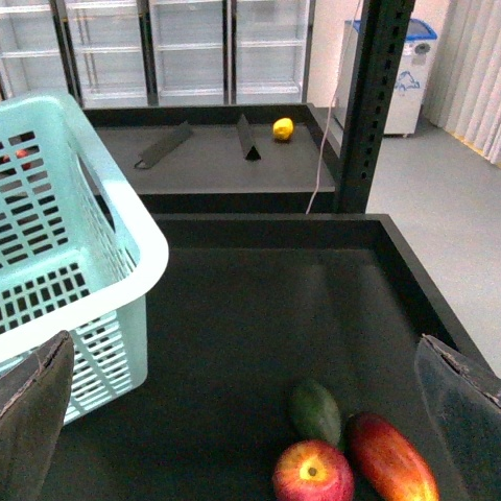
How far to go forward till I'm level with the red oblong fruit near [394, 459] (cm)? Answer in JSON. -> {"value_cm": 19.2}
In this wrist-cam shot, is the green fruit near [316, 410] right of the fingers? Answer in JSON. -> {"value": true}
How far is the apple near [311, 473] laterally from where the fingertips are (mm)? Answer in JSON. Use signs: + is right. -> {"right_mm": 92}
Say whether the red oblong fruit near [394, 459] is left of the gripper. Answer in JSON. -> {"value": false}
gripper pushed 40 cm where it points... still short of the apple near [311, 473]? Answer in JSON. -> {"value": false}
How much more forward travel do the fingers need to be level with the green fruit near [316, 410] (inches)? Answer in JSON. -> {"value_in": 10.1}
